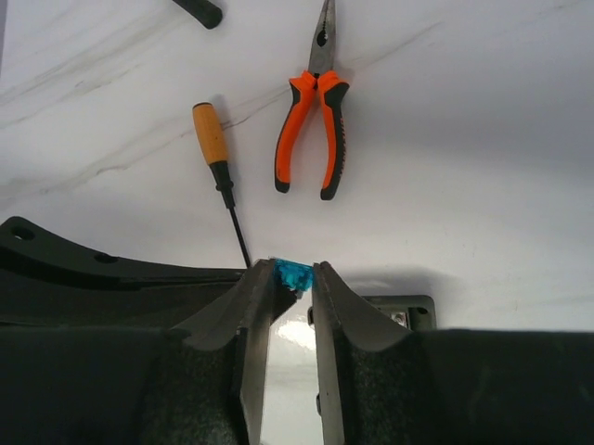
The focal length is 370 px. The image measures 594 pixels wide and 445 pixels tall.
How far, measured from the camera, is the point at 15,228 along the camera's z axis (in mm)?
150

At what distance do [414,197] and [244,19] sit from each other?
217 millimetres

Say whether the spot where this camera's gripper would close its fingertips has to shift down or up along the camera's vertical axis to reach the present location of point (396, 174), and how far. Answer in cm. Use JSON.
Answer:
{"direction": "up", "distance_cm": 5.6}

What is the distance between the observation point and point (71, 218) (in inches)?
17.34

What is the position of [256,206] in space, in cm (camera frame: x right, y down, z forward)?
(-3.8, -1.7, 32.6)

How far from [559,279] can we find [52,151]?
1.767 feet

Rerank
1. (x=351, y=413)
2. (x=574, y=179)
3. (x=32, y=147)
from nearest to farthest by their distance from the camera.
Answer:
(x=351, y=413) → (x=574, y=179) → (x=32, y=147)

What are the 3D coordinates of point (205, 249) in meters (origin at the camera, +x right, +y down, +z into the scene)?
(-0.091, 0.024, 0.353)

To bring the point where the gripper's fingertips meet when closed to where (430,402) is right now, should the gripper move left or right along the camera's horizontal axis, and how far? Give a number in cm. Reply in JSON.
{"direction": "right", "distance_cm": 1.7}

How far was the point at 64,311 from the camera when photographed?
12.9 cm

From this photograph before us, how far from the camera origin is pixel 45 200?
462 mm

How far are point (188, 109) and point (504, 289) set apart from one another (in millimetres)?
312

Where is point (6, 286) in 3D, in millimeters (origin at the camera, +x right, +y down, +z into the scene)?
(-103, 22, 127)

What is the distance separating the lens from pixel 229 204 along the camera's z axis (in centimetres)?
32.7

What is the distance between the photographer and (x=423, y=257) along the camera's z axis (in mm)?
269

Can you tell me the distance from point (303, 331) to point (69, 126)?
370 millimetres

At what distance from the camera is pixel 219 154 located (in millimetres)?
321

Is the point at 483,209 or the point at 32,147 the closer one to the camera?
the point at 483,209

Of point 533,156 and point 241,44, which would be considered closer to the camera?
point 533,156

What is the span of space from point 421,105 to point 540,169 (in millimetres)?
90

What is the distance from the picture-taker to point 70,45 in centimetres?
42.5

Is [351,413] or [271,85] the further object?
[271,85]

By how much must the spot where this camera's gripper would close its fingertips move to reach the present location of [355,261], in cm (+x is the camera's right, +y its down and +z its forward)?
(5.0, 1.1, 14.2)

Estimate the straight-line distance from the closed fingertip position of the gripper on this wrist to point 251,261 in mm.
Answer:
186

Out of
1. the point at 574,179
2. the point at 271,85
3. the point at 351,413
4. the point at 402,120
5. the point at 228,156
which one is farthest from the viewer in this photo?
the point at 228,156

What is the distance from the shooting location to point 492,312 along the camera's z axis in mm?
251

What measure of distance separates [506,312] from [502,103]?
0.142 metres
